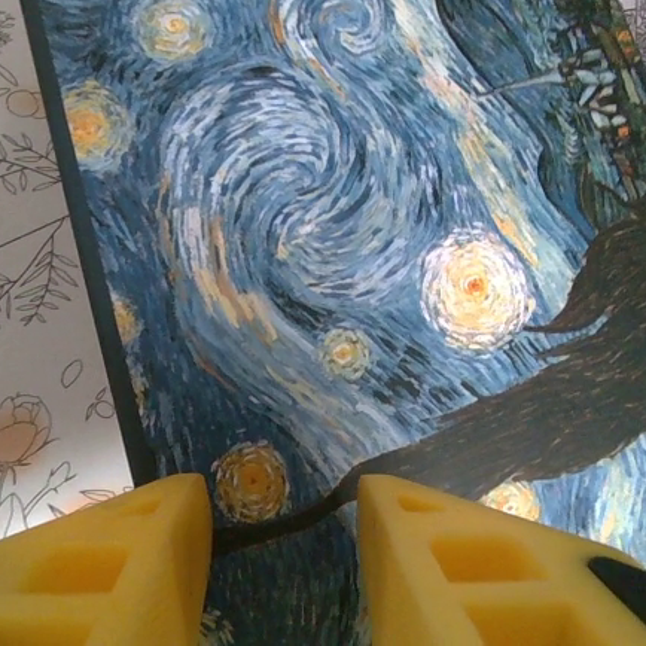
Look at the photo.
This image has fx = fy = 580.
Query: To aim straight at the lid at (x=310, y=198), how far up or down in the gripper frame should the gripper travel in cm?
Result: 4.0 up
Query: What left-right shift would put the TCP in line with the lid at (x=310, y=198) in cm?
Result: 0.6 to the right
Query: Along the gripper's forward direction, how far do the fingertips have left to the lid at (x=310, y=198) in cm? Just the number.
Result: 3.6
